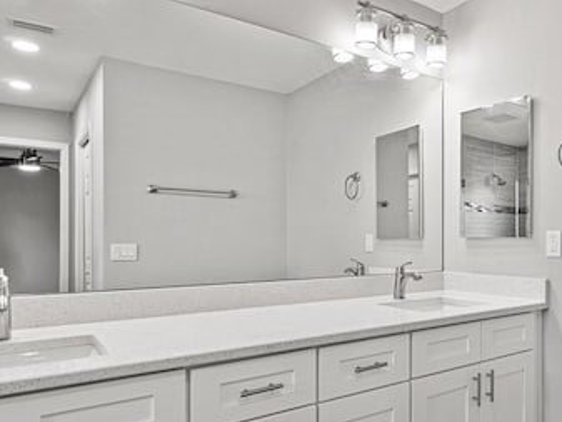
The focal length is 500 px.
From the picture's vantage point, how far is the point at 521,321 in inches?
76.6

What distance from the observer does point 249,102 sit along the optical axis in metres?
2.14

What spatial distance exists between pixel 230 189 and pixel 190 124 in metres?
0.29

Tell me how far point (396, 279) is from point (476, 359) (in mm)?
668

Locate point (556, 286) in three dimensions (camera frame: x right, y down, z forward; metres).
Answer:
(1.20, 0.33, 1.99)

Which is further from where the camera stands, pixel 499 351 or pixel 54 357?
pixel 499 351

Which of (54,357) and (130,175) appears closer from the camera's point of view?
(54,357)

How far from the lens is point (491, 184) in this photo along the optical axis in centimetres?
229

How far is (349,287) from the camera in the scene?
2319 mm

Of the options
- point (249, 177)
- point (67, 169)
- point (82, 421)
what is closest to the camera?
point (82, 421)

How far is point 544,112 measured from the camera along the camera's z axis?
2.09 meters

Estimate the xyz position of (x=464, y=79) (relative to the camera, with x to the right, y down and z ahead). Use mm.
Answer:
(952, -679, 2495)

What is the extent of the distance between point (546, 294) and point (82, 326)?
1.83 m

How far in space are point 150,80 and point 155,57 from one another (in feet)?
0.29

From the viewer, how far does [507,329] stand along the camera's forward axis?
1.89 m

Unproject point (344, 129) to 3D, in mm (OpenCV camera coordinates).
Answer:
(317, -391, 2411)

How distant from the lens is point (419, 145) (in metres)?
2.61

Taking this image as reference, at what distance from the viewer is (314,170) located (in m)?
2.29

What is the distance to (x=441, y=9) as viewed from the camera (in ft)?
8.64

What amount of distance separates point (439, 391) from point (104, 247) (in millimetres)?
1281

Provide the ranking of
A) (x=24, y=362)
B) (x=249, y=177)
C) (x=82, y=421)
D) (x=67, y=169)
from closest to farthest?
(x=82, y=421) → (x=24, y=362) → (x=67, y=169) → (x=249, y=177)

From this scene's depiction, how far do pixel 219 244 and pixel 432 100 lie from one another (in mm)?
1412

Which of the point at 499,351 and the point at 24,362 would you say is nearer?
the point at 24,362
